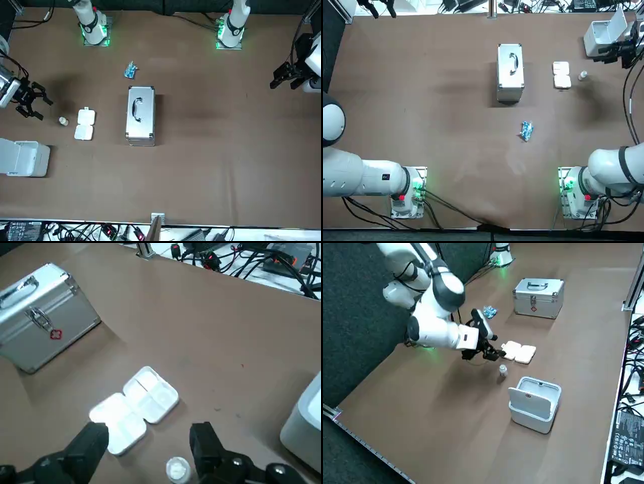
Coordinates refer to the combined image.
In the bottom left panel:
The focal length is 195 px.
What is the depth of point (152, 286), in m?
0.62
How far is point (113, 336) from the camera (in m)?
0.53
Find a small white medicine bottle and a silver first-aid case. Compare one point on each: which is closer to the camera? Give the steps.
Small white medicine bottle: pixel (176, 469), depth ≈ 25.8 cm
Silver first-aid case: pixel (43, 318), depth ≈ 46.3 cm
Depths: 25.8 < 46.3
Answer: small white medicine bottle
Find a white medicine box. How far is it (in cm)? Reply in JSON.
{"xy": [134, 409], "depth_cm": 36.5}
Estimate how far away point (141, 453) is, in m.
0.33
